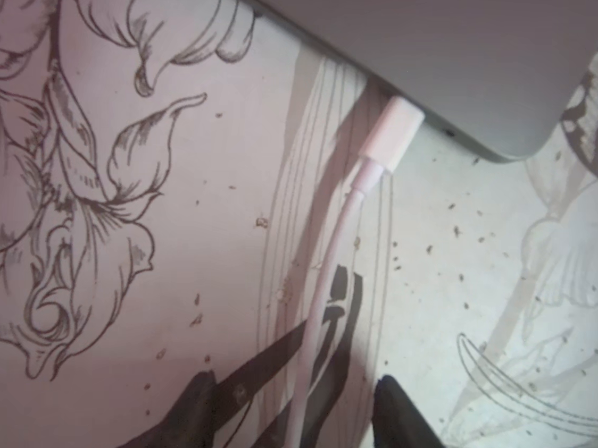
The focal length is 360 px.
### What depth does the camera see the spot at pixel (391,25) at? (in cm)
8.9 cm.

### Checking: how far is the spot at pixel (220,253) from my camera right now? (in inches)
4.0 in.

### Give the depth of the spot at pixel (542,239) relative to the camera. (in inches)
4.1 in.

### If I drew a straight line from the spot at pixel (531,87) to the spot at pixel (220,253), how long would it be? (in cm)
9.3 cm.

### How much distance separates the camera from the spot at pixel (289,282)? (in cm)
10.2 cm.

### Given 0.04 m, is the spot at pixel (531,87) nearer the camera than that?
No.

